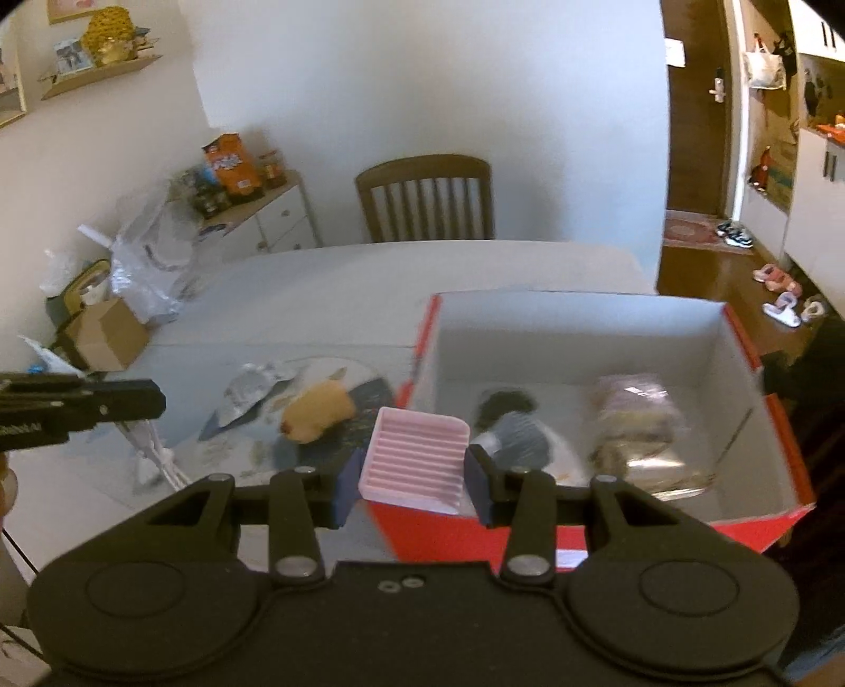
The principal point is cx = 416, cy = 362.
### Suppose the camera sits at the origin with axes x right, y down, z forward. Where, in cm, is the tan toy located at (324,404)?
[-8.5, 4.1, 37.2]

